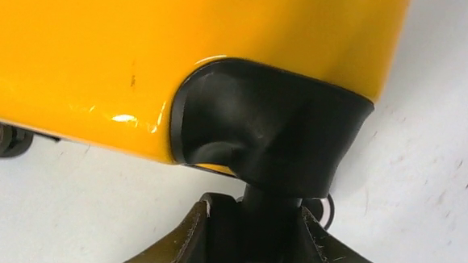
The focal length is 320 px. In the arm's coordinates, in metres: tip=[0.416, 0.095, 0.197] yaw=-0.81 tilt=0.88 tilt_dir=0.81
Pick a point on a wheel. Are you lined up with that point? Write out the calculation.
Wheel: at (12, 140)
Spot straight below the gripper: (252, 211)
Error right in the image: about -0.269 m
Error up in the image: about 0.053 m
Image right, in the arm's axes = (cos(yaw), sin(yaw)) = (cos(-0.81), sin(-0.81)) = (0.689, -0.724)
Image up, in the arm's axes = (-sin(yaw), cos(yaw)) = (0.724, 0.689)
Move = error right * image right + error up * image up = -0.269 * (0.689, -0.724) + 0.053 * (0.724, 0.689) = (-0.147, 0.231) m
Target = tip + move = (0.416, 0.095) + (-0.147, 0.231) = (0.269, 0.326) m
Distance to move = sqrt((-0.147)^2 + 0.231^2) = 0.274 m
Lined up (within 0.02 m)? 0.274 >= 0.02, so no
